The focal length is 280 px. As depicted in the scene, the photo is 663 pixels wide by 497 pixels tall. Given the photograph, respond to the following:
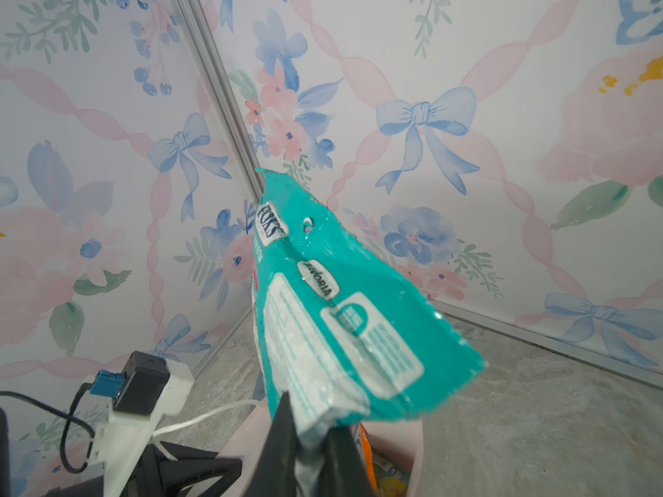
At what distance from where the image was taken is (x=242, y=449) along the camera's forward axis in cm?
26.5

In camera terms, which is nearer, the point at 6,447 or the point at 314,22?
the point at 6,447

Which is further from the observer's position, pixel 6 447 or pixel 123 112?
pixel 123 112

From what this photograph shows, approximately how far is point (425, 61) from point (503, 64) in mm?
93

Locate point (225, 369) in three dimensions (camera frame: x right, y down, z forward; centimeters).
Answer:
(-23.7, 25.1, 60.2)

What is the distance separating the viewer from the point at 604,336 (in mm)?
501

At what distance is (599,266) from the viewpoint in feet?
1.437

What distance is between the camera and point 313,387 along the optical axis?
0.071 meters

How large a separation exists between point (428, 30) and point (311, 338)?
0.425 meters

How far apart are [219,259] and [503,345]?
627mm

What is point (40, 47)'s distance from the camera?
0.344 meters

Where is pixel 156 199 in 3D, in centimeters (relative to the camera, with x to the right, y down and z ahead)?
(-33.9, -8.8, 51.3)

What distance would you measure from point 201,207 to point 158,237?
0.110m

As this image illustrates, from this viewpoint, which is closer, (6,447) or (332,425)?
(332,425)

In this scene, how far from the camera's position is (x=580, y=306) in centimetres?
49.0

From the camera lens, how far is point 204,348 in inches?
27.16

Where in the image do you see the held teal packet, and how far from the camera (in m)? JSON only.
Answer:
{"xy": [323, 301], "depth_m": 0.084}

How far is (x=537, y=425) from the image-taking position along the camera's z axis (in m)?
0.448
